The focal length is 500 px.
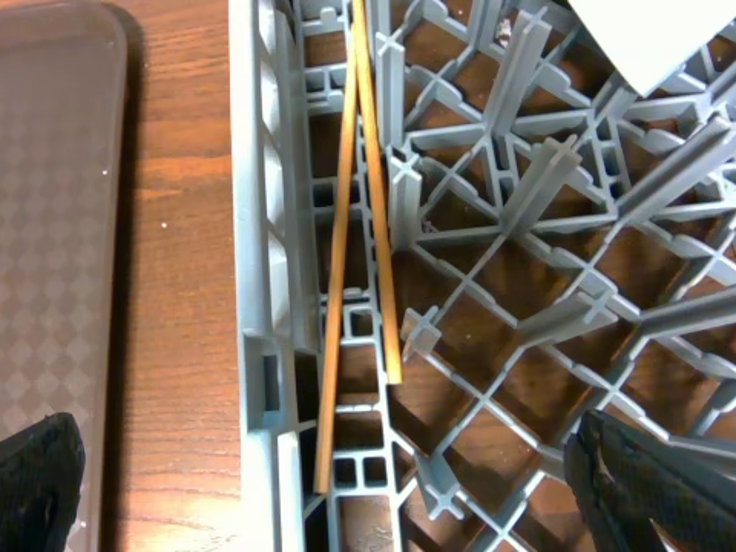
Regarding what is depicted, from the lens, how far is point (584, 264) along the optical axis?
0.237 metres

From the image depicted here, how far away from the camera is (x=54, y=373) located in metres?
0.256

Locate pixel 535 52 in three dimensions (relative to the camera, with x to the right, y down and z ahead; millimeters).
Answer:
(64, -86, 197)

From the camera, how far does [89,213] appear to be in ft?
0.910

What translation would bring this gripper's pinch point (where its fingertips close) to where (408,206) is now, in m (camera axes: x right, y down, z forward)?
(0.026, -0.062, 0.108)

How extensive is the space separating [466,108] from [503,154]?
31mm

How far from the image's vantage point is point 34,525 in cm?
7.4

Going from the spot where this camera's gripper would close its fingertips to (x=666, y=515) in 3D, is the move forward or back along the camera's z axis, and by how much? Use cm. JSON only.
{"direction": "back", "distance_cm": 1.9}

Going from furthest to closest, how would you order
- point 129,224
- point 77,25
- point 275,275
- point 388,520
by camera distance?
point 77,25
point 129,224
point 388,520
point 275,275

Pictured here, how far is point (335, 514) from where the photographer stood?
0.725 ft

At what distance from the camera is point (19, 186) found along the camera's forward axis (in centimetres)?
28.4

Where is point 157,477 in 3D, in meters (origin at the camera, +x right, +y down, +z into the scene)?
(-0.108, 0.103, 0.244)

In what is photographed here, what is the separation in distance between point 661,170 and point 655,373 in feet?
0.310

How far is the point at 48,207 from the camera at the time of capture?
0.918 feet

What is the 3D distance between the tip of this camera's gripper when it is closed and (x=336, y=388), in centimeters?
13.4

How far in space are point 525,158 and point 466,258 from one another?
2.32 inches

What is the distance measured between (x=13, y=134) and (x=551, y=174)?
1.036 feet

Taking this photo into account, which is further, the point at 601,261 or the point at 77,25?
the point at 77,25

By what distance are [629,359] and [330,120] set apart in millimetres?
189

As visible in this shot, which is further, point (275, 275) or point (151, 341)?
point (151, 341)

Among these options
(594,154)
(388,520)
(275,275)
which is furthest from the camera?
(594,154)

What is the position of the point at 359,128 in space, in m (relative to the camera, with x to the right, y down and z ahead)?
(-0.005, -0.078, 0.264)

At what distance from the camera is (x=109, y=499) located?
0.797 ft

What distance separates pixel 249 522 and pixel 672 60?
21.9 centimetres

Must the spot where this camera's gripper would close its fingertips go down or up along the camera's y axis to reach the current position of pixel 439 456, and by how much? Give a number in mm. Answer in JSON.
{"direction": "down", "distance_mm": 47}

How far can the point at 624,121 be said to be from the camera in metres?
0.255

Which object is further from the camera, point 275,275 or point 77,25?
point 77,25
